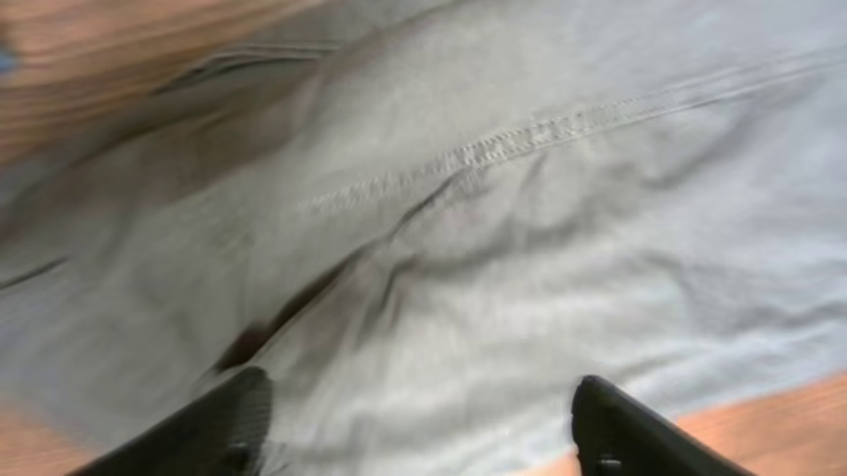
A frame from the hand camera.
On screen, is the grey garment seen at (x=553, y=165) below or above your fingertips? In the frame, the grey garment seen at (x=553, y=165) is above the fingertips.
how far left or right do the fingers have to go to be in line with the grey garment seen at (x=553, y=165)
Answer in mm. For the grey garment seen at (x=553, y=165): 63 mm right.
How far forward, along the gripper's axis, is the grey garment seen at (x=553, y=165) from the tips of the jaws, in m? That'd be 0.134 m.
